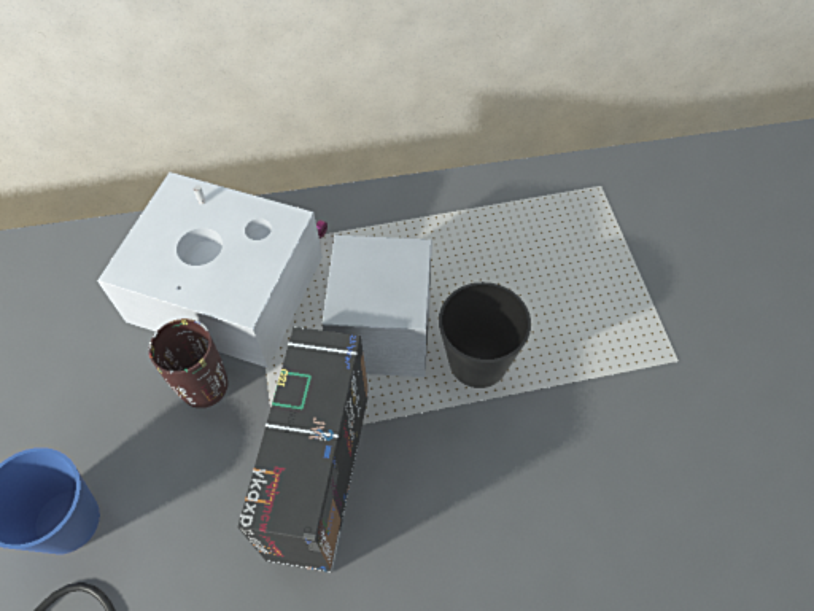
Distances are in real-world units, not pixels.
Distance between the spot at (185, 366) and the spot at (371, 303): 0.20 metres
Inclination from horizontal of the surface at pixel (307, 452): 0°
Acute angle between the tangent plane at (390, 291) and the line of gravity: 90°
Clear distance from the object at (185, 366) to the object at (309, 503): 0.07 metres
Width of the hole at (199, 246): 0.04 metres
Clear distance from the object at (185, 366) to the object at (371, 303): 0.10 metres
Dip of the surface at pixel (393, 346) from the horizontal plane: 90°
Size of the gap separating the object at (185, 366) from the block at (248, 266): 0.01 metres
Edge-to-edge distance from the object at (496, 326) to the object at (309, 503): 0.07 metres
